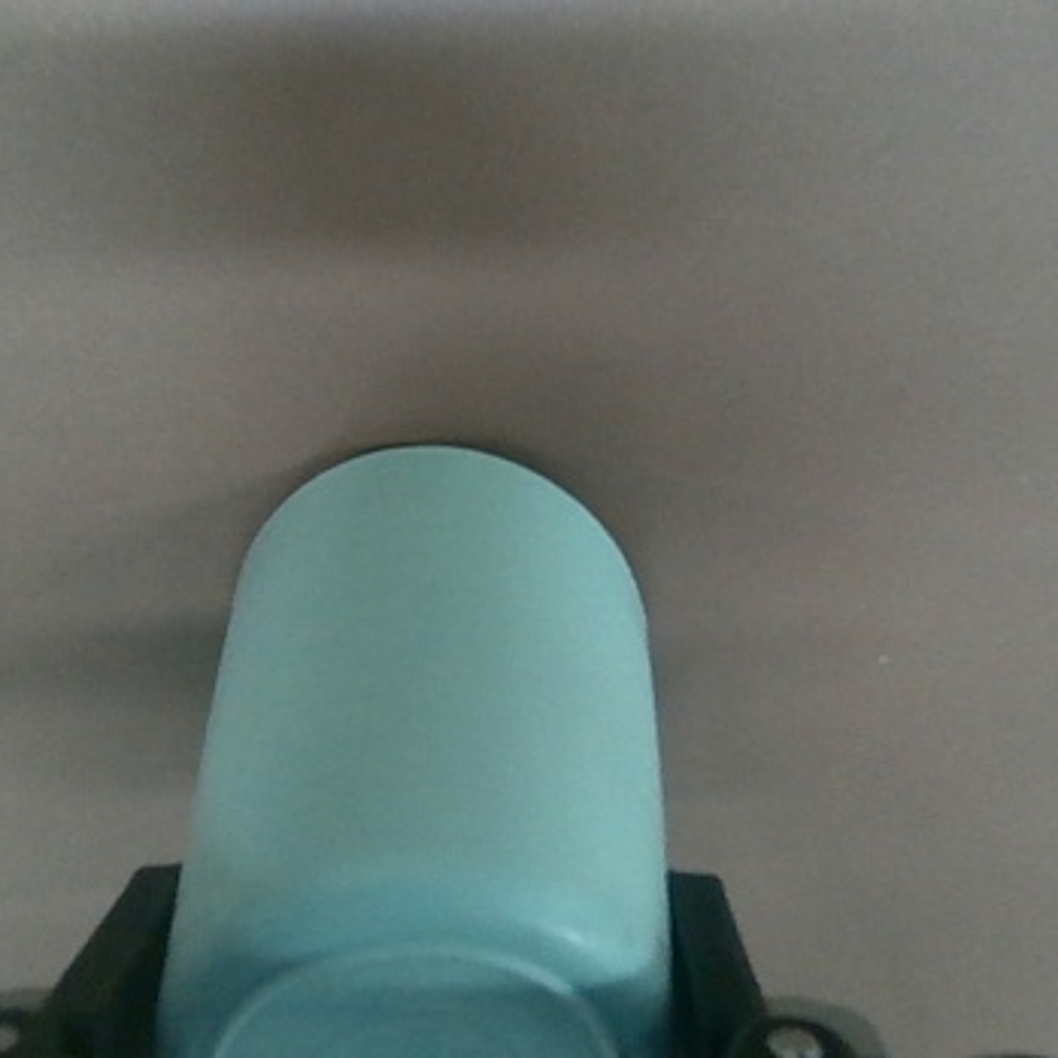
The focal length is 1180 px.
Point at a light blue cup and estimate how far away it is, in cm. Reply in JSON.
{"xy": [416, 983], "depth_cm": 11.7}
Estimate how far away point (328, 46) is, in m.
0.159
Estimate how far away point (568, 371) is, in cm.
17.9
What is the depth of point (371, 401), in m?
0.180
